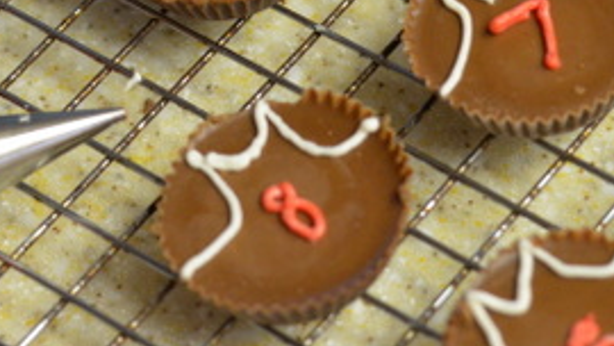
**Estimate the camera's range to point <476, 219>.**
It's 18.8 in away.

**Estimate the camera's range to the metal piping tip.**
It's 18.5 in away.

**Estimate the camera's range to the chocolate peanut butter cup located at <533, 23>.**
It's 19.1 in away.

**Estimate the camera's range to the brown chocolate candy located at <287, 208>.**
It's 18.4 in away.

